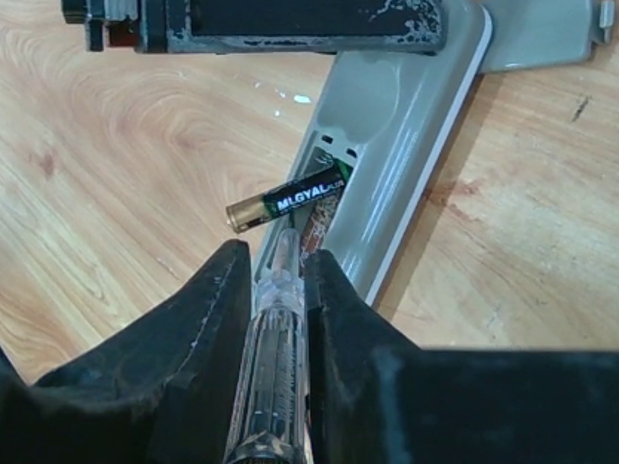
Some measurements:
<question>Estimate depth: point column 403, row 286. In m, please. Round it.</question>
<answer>0.21 m.</answer>
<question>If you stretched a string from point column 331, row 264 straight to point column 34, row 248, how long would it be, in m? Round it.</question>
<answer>0.30 m.</answer>
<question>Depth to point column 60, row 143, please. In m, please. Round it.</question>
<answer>0.36 m.</answer>
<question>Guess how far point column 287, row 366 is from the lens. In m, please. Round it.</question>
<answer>0.11 m.</answer>
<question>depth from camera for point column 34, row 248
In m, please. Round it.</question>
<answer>0.37 m.</answer>
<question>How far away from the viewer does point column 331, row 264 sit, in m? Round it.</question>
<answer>0.13 m.</answer>
